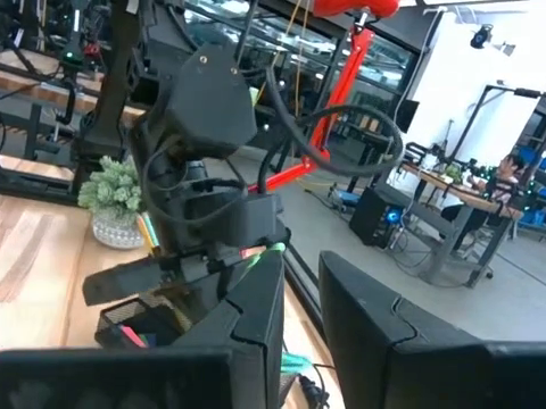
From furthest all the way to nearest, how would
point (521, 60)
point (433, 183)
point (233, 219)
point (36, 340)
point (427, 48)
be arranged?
point (427, 48) → point (521, 60) → point (433, 183) → point (36, 340) → point (233, 219)

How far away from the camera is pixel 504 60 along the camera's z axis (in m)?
4.619

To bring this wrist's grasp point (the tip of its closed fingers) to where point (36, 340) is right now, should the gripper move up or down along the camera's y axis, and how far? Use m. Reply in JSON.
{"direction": "down", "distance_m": 0.124}

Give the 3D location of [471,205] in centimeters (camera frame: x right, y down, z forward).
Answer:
(162.9, 0.4, 302.3)

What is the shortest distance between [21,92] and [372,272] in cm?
255.1

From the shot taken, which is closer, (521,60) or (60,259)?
(60,259)

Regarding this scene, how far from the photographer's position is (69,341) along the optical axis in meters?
0.399

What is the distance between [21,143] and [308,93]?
11.700 ft

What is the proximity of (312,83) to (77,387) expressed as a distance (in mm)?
5359

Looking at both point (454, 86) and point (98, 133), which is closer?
point (98, 133)

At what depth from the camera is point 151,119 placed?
0.967 feet

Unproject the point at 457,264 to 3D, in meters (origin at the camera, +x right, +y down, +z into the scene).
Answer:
(1.704, 0.550, 3.400)

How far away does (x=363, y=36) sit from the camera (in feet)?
2.080

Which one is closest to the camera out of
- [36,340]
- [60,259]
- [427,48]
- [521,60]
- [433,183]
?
[36,340]

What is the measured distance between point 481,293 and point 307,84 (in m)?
3.335

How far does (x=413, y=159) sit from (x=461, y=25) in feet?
7.631

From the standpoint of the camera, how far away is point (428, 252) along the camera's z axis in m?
3.607

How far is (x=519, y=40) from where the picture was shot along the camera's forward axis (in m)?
4.502

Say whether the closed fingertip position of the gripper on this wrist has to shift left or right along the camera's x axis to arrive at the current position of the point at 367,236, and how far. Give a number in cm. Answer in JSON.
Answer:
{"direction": "right", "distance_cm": 89.5}

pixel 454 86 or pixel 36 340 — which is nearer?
pixel 36 340

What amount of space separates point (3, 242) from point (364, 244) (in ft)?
10.691

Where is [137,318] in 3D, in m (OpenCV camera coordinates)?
(-0.163, 0.137, 0.443)

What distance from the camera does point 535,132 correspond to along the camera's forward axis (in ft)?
14.586

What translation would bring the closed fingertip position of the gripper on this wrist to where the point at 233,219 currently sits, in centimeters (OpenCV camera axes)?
(-3.8, -0.7, 15.4)

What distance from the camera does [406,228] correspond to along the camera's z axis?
11.622 feet

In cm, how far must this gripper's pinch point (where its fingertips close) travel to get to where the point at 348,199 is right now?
431.0

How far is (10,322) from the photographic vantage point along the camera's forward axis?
1.291ft
